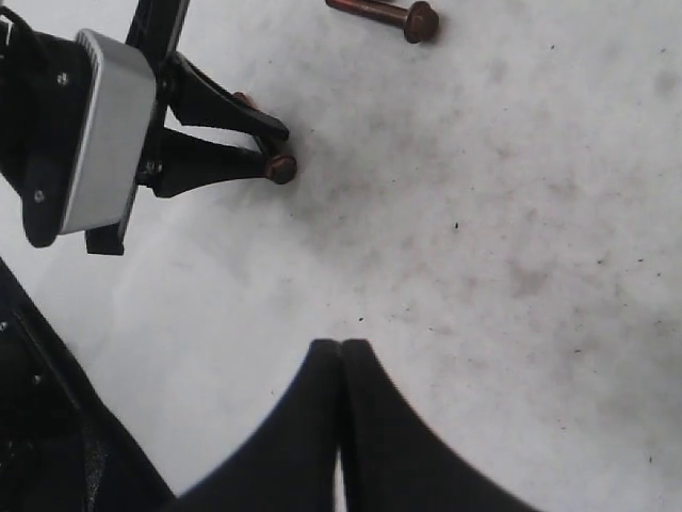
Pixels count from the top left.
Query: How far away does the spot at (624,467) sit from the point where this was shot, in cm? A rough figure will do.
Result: 21
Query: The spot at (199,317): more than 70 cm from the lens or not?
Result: No.
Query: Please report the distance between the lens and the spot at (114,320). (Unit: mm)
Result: 403
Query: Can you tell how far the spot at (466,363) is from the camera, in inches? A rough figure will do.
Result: 10
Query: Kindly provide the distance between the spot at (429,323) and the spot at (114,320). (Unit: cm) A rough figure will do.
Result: 26
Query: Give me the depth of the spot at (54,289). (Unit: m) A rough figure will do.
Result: 0.45
